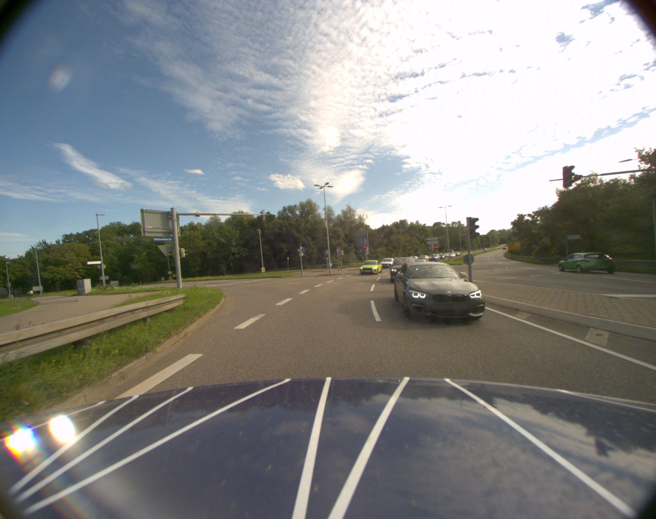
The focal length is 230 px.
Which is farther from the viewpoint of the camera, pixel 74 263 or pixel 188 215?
pixel 74 263

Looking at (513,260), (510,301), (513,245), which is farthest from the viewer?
(513,245)

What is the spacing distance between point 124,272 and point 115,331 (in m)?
87.7

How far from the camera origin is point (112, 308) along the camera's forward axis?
9202mm

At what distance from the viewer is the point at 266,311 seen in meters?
7.80

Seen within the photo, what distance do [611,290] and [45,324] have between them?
20205 millimetres

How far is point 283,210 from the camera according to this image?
68669 millimetres

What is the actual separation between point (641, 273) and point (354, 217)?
206 feet

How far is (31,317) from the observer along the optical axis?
27.0ft

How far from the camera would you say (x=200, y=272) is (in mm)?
59013

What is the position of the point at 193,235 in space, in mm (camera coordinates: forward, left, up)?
(50031, 29416, 5679)

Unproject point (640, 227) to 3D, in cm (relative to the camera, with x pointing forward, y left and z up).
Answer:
(1977, -2675, 294)

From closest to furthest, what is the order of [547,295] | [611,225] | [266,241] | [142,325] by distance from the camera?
[142,325]
[547,295]
[611,225]
[266,241]

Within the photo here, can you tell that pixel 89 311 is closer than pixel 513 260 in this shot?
Yes

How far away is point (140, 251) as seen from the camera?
60723 millimetres

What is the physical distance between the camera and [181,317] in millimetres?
6138

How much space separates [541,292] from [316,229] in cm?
4555

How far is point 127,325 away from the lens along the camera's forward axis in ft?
14.0

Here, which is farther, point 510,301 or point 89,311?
point 89,311

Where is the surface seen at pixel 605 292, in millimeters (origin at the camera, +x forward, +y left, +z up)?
(9055, -10855, -1184)

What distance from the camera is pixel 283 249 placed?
50.2 metres

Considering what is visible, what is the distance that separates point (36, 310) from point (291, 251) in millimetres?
41035

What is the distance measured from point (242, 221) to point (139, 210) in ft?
162
